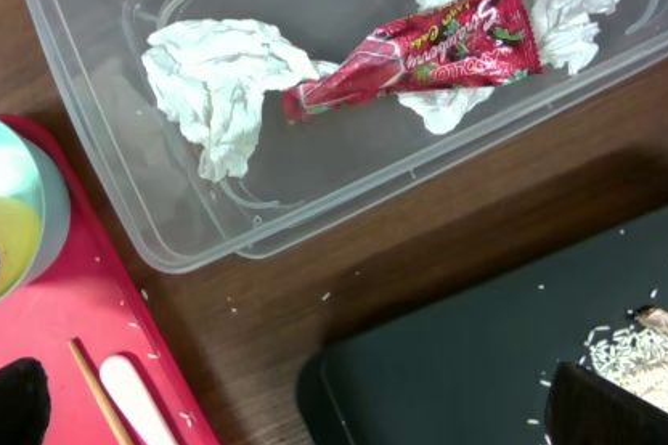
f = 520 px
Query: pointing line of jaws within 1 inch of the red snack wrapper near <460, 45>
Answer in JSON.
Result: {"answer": false}
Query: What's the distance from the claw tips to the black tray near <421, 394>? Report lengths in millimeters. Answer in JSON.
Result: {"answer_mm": 230}
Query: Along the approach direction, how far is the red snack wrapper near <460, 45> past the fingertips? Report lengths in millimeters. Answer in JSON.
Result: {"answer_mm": 207}
